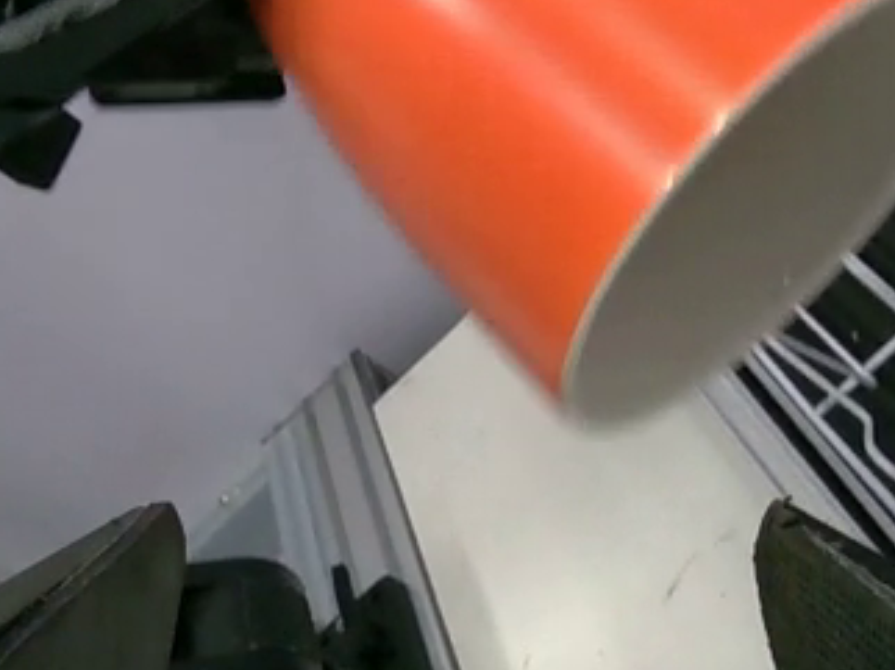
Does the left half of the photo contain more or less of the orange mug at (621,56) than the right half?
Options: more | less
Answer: less
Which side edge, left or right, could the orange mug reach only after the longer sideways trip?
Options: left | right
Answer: left
